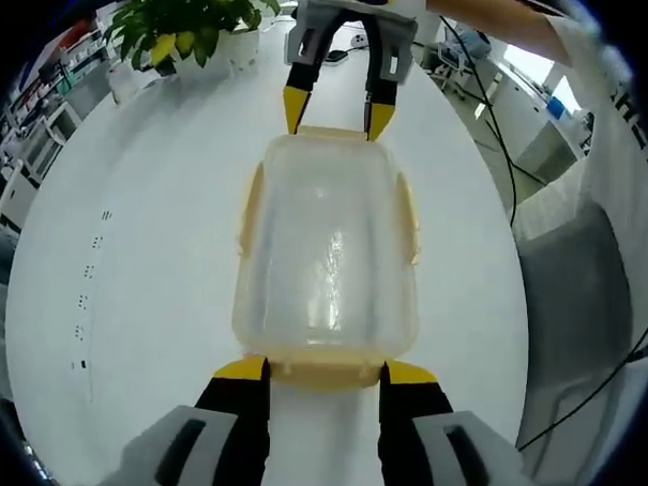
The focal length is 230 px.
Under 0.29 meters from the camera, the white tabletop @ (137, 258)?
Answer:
yep
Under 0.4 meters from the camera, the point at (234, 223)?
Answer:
yep
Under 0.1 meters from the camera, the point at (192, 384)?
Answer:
nope
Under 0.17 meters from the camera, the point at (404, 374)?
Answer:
yep
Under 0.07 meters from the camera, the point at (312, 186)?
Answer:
nope
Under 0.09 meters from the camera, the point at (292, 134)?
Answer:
nope
